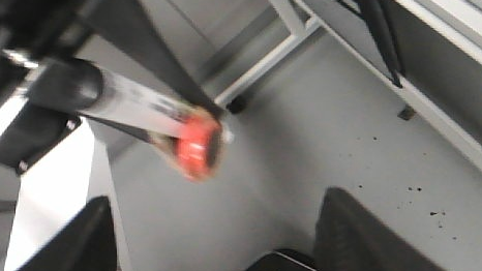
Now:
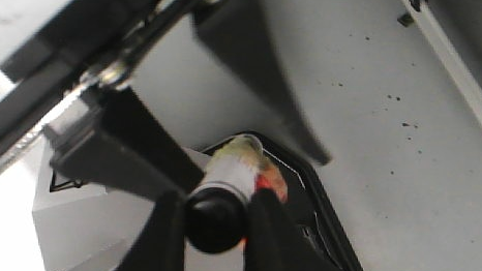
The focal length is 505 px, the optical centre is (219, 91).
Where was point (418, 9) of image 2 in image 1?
[400, 86]
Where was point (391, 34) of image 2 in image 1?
[396, 130]
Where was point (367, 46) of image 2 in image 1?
[376, 144]
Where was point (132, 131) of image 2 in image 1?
moved
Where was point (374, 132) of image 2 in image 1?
[406, 227]
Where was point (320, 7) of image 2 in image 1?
[324, 118]
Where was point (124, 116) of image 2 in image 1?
moved
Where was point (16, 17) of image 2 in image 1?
moved
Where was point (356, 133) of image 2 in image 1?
hidden
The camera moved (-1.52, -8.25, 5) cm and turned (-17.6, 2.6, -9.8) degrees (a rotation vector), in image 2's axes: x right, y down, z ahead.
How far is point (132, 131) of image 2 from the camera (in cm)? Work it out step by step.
Match in image 1: it moved, so can't triangulate
Estimated depth ≈ 16.3 cm
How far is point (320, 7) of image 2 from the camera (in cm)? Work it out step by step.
Match in image 1: (324, 118)
Lens distortion: small
Corrected for the turn = (324, 118) rotated by (17.6, -2.6, 9.8) degrees = (310, -23)
Disparity in y = -23 − 7 = -30 px
Pixels from centre = -23 − 91 = -114 px
Depth = (focal length × move down − pixels from centre × move ahead) ÷ disparity = (505 × (-8.25) − (-114) × 5) ÷ (-30) = (-4166.25 − (-570)) ÷ (-30) = -3596.25 ÷ (-30) = 119.9 cm
